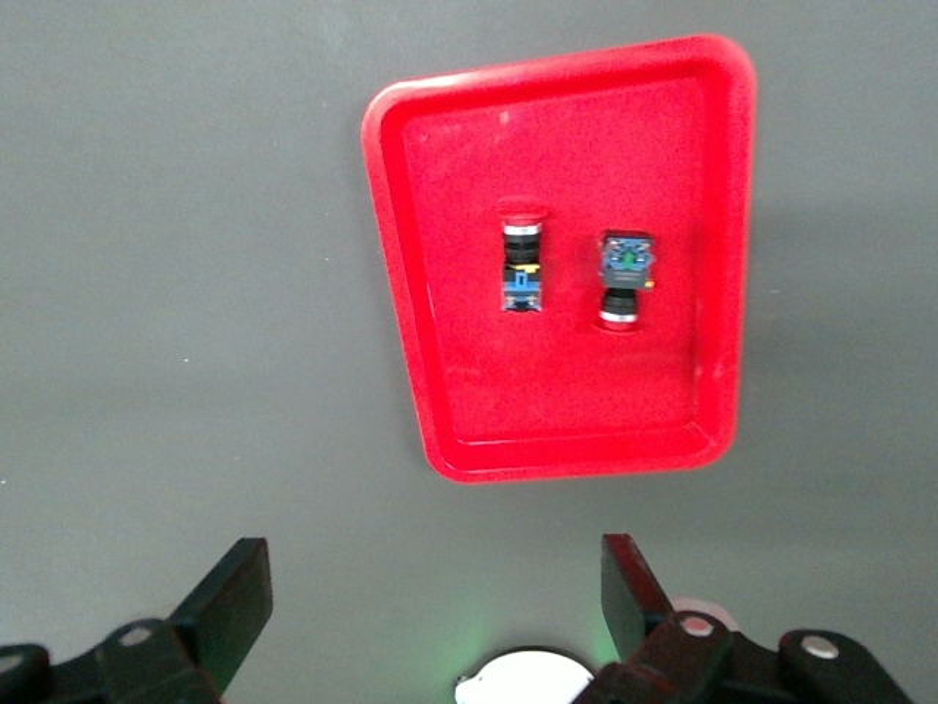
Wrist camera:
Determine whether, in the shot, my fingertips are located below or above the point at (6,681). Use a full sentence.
In the shot, the fingertips are above the point at (6,681).
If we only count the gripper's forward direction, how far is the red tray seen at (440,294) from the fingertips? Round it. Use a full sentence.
Measured along the approach axis, the fingertips are short of the red tray seen at (440,294) by 32 centimeters.
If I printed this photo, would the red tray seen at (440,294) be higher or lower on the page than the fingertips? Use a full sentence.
In the photo, the red tray seen at (440,294) appears higher than the fingertips.
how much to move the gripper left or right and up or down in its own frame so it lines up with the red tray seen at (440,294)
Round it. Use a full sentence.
The sideways and vertical offset from the gripper's axis to the red tray seen at (440,294) is 2 centimeters left and 9 centimeters up.
